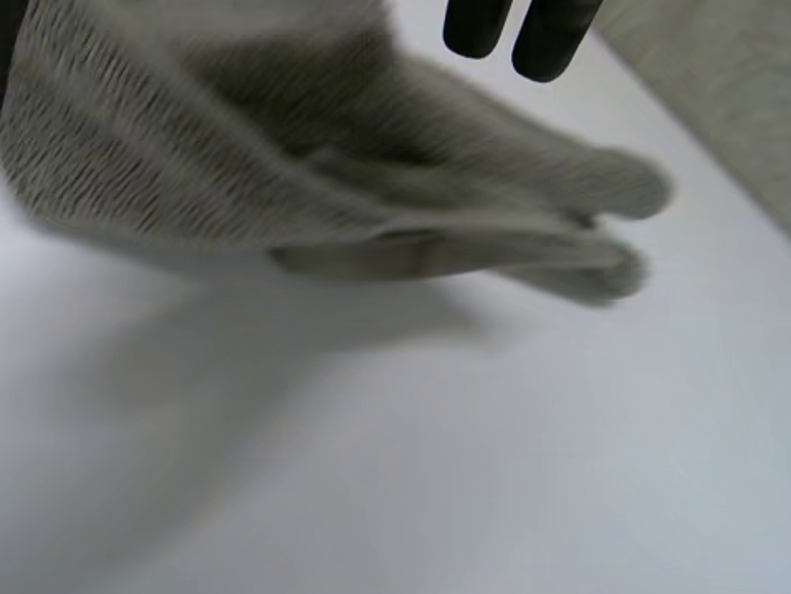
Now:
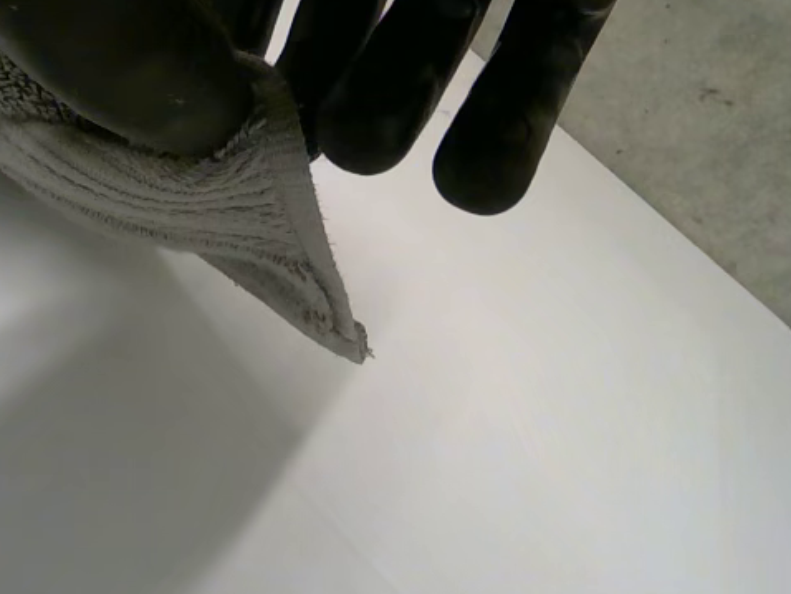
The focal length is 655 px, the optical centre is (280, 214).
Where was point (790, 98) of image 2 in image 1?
out of view
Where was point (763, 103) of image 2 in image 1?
out of view
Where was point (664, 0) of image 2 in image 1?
out of view
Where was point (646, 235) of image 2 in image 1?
out of view
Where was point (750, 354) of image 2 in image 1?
out of view
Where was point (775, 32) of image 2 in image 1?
out of view
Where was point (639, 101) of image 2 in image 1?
out of view
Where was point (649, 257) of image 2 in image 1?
out of view
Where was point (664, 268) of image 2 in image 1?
out of view
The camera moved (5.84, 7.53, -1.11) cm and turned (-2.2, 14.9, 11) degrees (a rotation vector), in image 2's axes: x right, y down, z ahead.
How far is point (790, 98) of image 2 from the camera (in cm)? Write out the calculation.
In image 1: out of view, so can't triangulate
Depth: about 54.1 cm
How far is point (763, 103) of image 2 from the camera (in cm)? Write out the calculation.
In image 1: out of view, so can't triangulate
Depth: about 55.1 cm
